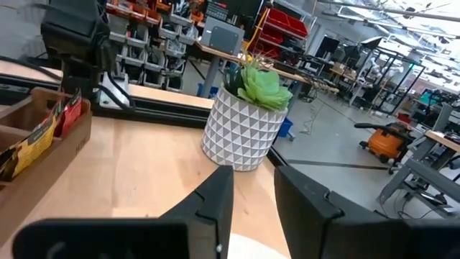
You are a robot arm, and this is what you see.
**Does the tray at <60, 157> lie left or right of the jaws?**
left

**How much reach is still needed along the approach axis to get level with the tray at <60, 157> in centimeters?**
14.1 centimetres

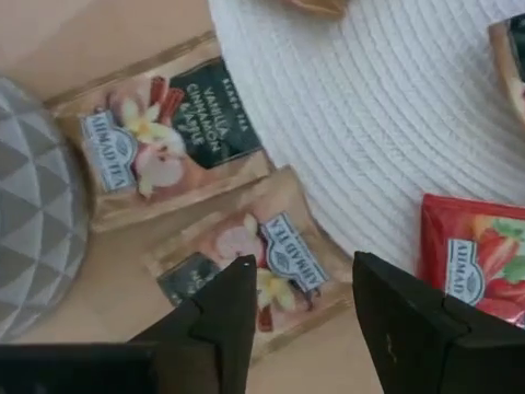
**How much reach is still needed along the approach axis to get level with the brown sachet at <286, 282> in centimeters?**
2.6 centimetres

